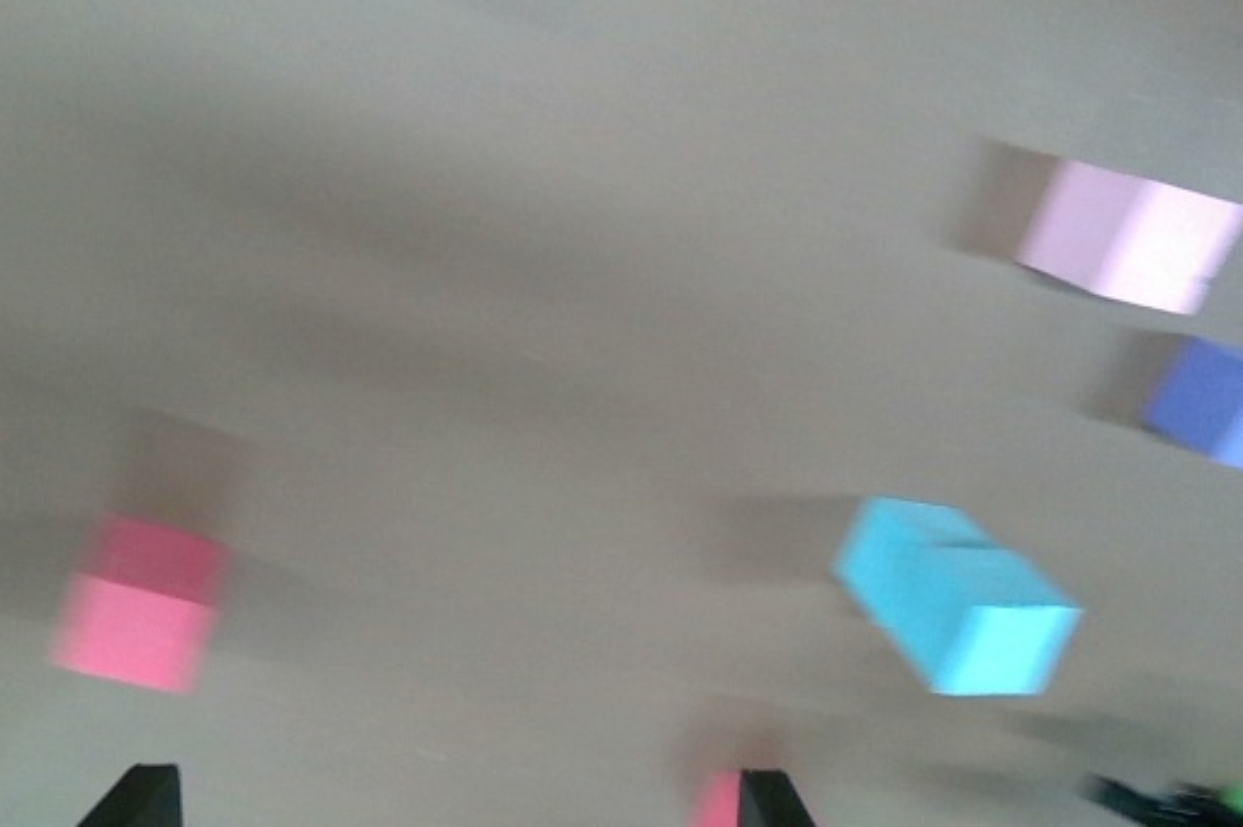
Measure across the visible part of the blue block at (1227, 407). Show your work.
Real span ≈ 6.4 cm
Endpoints: (1215, 459), (1242, 350)
Span in pixels = √((1242 - 1215)² + (459 - 350)²) = 112 px
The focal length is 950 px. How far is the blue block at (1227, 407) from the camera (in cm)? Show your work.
Depth = focal length · real span / span in pixels = 950 · 6.4 / 112 = 54.3 cm
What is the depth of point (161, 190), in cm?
44.1
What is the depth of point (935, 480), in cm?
59.1
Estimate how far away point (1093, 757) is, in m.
0.745
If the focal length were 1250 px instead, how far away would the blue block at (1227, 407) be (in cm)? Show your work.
Depth = focal length · real span / span in pixels = 1250 · 6.4 / 112 = 71.4 cm
